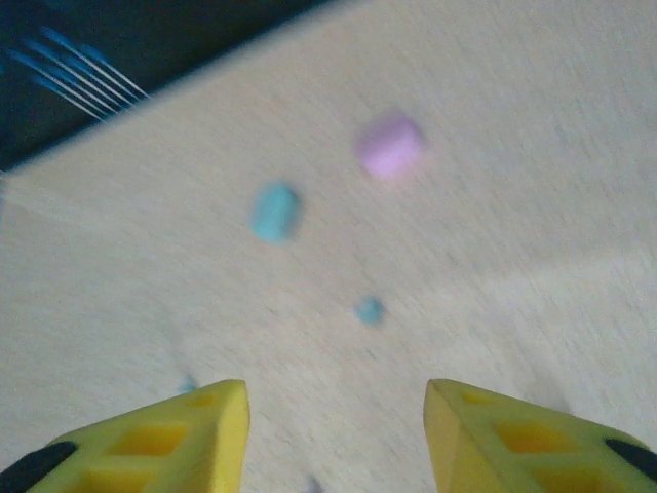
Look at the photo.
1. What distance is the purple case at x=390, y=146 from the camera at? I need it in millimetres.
approx. 356 millimetres
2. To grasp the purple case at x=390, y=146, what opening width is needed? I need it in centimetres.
approx. 5.9 centimetres
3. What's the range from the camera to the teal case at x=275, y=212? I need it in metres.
approx. 0.394 metres
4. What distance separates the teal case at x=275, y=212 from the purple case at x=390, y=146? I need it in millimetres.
approx. 126 millimetres
